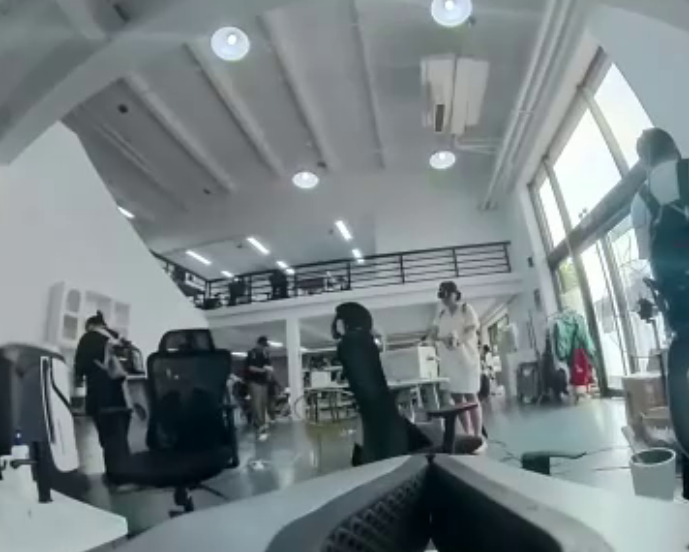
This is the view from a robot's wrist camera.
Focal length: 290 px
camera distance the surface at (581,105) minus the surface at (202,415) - 1.78 m
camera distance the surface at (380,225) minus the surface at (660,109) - 5.70 m
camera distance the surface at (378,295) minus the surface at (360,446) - 5.46 m
